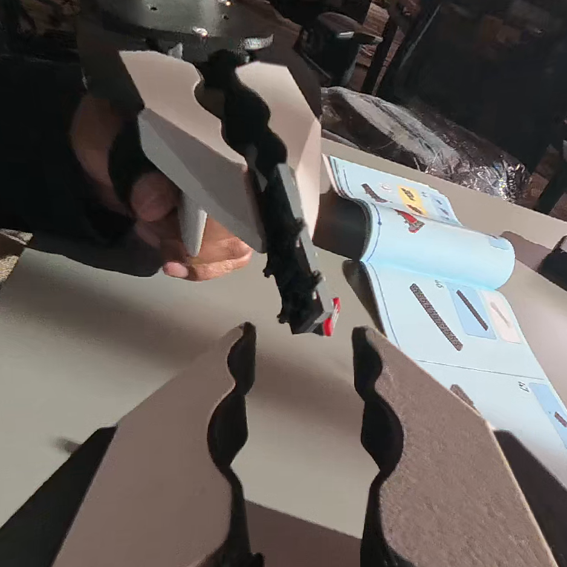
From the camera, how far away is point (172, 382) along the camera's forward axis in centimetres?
10.6

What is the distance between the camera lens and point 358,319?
318 millimetres

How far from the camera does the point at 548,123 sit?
1268 millimetres

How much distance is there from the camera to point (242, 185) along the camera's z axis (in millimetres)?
157

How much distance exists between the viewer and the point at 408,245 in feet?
1.22

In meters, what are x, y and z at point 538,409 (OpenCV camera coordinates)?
(0.167, 0.085, 0.297)

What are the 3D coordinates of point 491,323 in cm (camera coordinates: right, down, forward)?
(15.8, 3.5, 36.1)

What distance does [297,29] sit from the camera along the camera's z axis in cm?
381.1

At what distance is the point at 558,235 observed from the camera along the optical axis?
56.8 cm

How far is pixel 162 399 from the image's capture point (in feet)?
0.33

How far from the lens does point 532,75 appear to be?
4.240 ft
